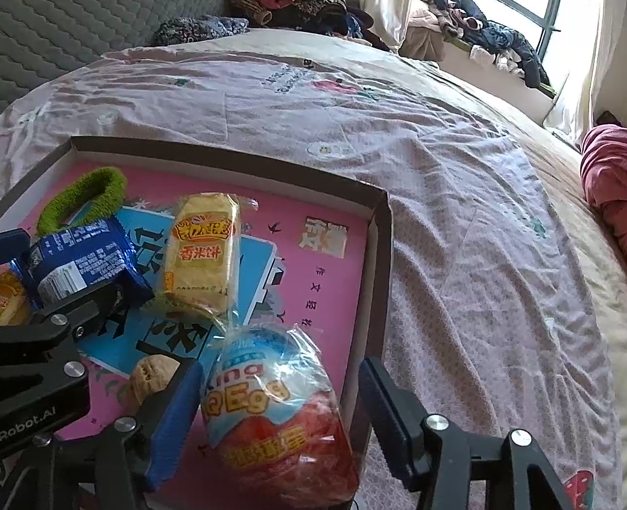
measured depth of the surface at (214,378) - 9.7 centimeters
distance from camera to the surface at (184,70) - 42.4 centimeters
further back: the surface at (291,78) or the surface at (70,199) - The surface at (291,78)
